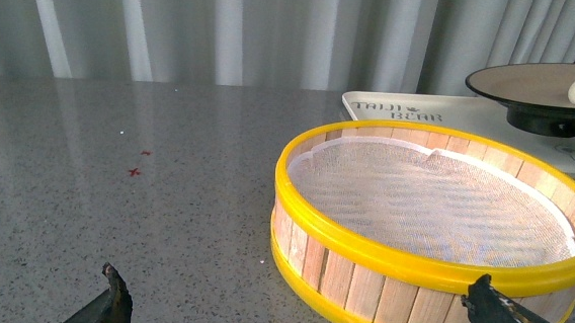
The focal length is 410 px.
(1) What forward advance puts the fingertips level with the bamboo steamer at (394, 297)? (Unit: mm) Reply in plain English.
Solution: The bamboo steamer: 92 mm.
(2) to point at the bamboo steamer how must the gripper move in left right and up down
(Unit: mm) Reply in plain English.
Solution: Approximately 66 mm to the right and 83 mm down.
